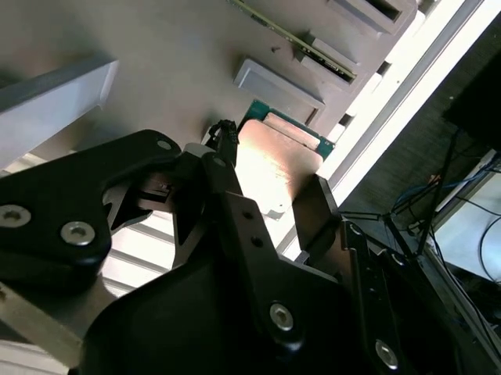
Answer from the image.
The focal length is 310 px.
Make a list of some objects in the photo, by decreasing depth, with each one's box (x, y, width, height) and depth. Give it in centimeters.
- blue cable: [394, 165, 95, 42], 119.9 cm
- black monitor: [444, 52, 57, 99], 96.0 cm
- gray metal block: [234, 59, 91, 66], 18.7 cm
- green memory module: [227, 0, 129, 83], 17.1 cm
- gray metal block: [0, 55, 118, 115], 12.3 cm

